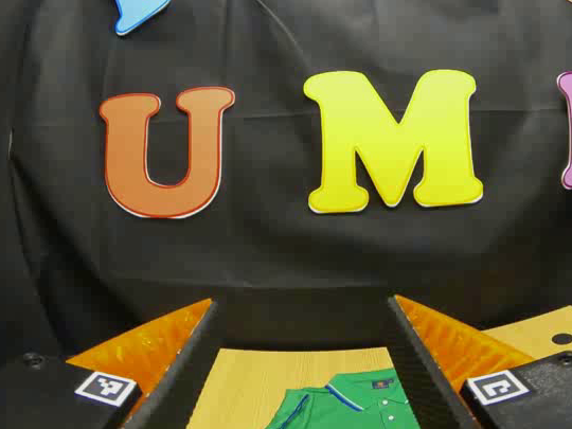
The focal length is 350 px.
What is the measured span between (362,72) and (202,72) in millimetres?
313

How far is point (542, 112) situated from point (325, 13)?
0.506 m

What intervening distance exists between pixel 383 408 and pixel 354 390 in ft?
0.246

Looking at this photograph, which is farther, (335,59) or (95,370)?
(335,59)

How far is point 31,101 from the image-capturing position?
58.0 centimetres

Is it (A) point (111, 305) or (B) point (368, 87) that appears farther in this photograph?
(A) point (111, 305)

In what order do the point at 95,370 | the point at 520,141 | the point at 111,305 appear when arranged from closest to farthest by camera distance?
the point at 95,370 → the point at 520,141 → the point at 111,305

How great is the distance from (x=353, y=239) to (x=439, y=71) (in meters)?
0.399

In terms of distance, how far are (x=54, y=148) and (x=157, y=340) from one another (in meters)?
0.706

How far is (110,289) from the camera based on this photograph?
2.172ft

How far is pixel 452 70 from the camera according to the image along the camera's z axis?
540 mm

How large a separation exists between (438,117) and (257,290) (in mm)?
502

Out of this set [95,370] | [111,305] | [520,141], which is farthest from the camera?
[111,305]

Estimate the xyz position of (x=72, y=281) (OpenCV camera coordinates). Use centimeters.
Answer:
(-48.6, 19.1, 65.4)

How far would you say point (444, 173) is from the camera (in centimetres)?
56.8

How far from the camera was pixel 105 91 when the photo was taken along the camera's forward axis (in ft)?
2.024

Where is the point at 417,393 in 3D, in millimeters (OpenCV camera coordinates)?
(40, 68, 90)

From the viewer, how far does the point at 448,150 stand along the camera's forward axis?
562mm

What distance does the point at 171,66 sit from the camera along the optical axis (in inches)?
23.72

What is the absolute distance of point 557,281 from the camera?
575mm

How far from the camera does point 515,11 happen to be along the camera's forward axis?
0.501 metres

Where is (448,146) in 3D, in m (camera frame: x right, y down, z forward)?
(0.299, -0.135, 0.561)
